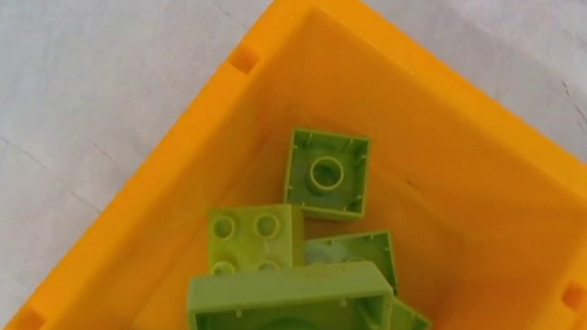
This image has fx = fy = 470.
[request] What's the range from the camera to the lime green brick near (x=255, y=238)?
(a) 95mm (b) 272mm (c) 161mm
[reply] c
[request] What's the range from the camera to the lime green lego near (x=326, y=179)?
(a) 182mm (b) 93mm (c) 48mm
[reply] a
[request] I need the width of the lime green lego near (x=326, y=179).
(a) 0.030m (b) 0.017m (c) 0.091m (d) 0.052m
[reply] a
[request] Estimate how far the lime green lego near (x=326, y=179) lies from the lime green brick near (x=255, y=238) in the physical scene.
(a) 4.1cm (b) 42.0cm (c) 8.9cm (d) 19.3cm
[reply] a
